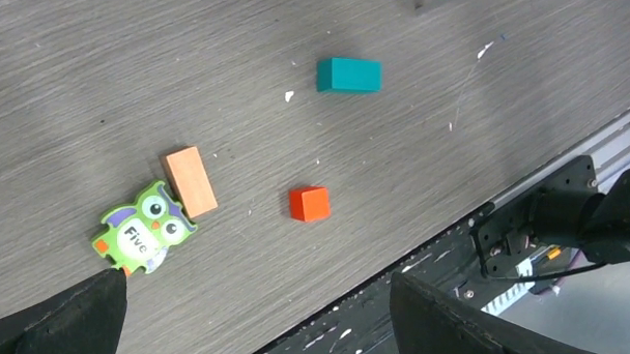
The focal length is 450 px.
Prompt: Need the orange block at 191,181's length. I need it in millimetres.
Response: 51

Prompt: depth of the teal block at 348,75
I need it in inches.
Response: 14.7

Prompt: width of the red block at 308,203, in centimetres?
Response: 3.4

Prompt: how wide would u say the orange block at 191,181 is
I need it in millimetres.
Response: 28

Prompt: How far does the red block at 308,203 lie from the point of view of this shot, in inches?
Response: 14.8

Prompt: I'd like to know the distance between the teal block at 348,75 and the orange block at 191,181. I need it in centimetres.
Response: 16.1

